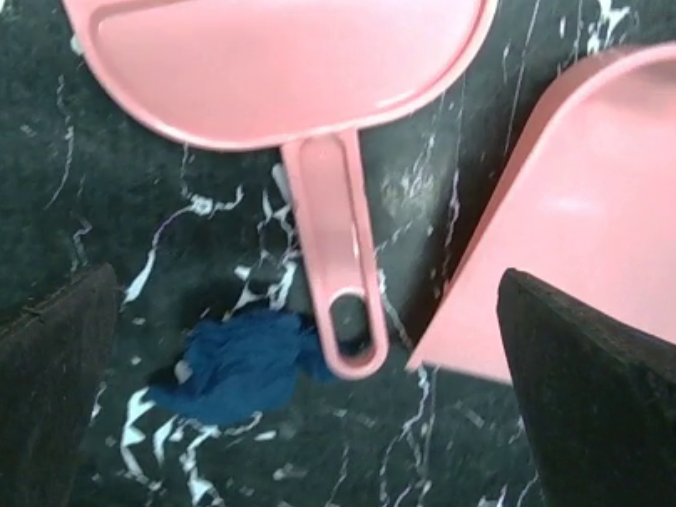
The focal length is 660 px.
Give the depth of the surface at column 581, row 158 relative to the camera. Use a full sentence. Measured from the camera, the surface at column 581, row 158 is 21.3 centimetres away.
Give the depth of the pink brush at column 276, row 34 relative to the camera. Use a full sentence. Measured from the camera, the pink brush at column 276, row 34 is 17.8 centimetres away.
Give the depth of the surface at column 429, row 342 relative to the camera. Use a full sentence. Measured from the camera, the surface at column 429, row 342 is 21.2 centimetres away.
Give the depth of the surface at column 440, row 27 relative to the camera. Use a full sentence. Measured from the camera, the surface at column 440, row 27 is 18.5 centimetres away.
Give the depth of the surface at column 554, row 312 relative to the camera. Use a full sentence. Measured from the camera, the surface at column 554, row 312 is 12.0 centimetres away.
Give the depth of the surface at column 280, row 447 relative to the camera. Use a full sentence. Measured from the camera, the surface at column 280, row 447 is 23.5 centimetres away.
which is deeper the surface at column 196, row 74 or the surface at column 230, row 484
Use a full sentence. Between the surface at column 196, row 74 and the surface at column 230, row 484, the one lying at greater depth is the surface at column 230, row 484.
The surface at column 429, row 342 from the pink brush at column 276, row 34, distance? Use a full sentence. Going straight from the surface at column 429, row 342 to the pink brush at column 276, row 34 covers 10.5 centimetres.
